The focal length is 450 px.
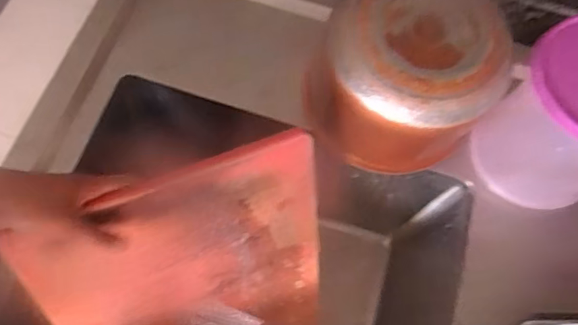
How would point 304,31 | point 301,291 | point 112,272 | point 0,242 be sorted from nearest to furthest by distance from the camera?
point 0,242
point 112,272
point 301,291
point 304,31

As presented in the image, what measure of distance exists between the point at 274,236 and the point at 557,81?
1.094 feet

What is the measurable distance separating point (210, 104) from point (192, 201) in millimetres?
222

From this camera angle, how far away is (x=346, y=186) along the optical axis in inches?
29.00

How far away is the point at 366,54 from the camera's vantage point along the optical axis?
0.518 m

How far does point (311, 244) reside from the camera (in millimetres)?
578

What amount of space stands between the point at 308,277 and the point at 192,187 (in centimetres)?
24.8

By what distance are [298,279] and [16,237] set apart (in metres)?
0.353

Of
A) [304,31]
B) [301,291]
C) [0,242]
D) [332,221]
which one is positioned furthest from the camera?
[332,221]

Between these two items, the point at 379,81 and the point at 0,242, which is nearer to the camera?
the point at 0,242

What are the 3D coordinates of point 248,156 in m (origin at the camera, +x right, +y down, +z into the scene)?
(-0.043, -0.005, 0.458)

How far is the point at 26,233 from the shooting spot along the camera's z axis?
1.299 feet

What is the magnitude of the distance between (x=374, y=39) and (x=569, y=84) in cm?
19.7

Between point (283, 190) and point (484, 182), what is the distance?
0.290m

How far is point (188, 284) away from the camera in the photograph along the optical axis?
20.37 inches

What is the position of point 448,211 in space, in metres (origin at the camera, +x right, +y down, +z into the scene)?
(0.224, 0.073, 0.676)

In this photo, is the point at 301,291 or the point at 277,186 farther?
the point at 301,291

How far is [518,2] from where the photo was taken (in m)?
0.786

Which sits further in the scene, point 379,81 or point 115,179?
point 379,81

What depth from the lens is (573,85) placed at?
50.0cm

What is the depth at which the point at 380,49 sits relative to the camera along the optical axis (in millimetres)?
519

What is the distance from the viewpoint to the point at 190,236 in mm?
480

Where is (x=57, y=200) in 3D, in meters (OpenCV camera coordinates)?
(-0.216, 0.035, 0.396)
